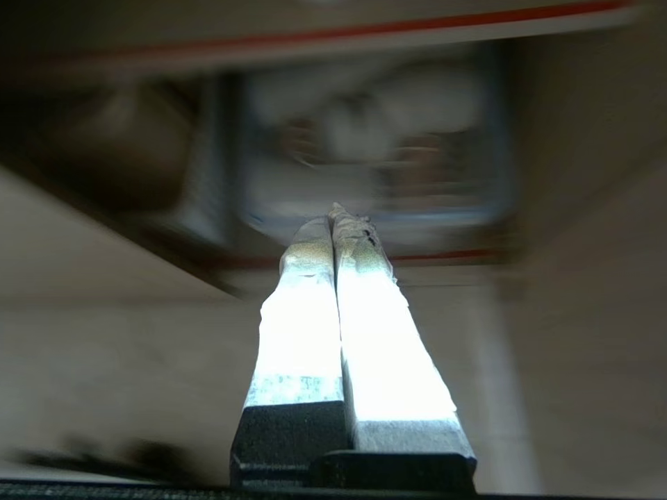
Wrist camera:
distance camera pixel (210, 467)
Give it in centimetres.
Approximately 71.5 centimetres.
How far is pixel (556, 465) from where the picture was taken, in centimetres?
Around 52.6 centimetres.
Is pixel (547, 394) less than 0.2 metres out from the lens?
No.
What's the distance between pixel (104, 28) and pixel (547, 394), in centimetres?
About 57.6 centimetres, straight-line.
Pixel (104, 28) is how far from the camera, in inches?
Its depth is about 14.1 inches.
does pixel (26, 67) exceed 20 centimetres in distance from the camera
Yes.
